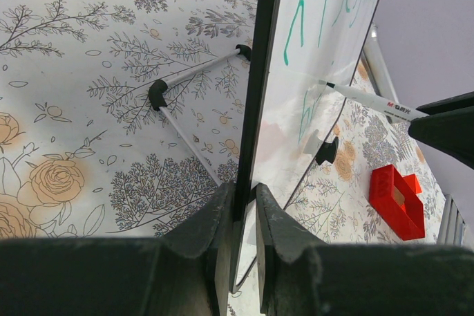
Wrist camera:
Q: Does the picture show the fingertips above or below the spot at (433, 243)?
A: above
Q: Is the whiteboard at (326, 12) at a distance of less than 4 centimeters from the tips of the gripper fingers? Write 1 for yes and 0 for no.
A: 0
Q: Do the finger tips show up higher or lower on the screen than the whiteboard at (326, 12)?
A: lower
